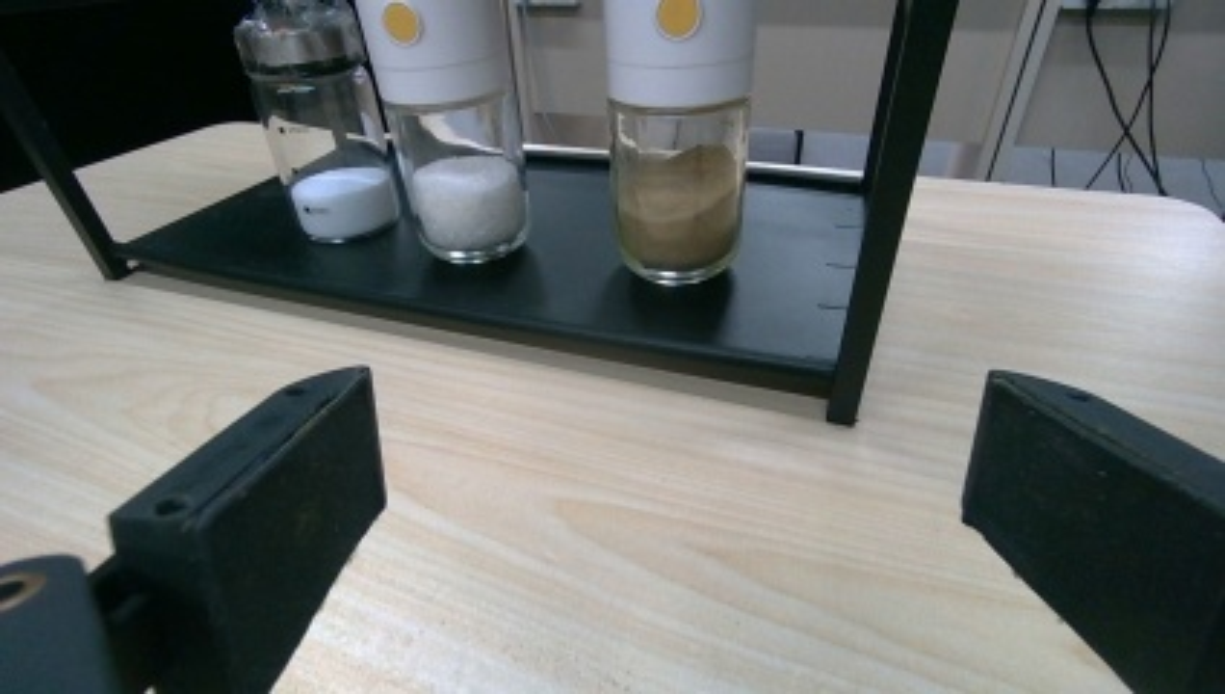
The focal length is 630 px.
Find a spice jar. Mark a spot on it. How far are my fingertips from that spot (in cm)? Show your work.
Where the fingertips would meet: at (661, 384), depth: about 11.2 cm
Spice jar: at (683, 41), depth: about 22.4 cm
Ahead = object depth - fingertip depth = 22.4 - 11.2 = 11.2 cm
Right of the fingertips: about 1.7 cm
Down from the fingertips: about -11.6 cm
Straight-line distance = sqrt(ahead^2 + right^2 + down^2) = sqrt(11.2^2 + 1.7^2 + (-11.6)^2) = 16.2 cm
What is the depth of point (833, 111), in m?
1.467
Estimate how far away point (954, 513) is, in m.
0.194
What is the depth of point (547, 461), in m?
0.220
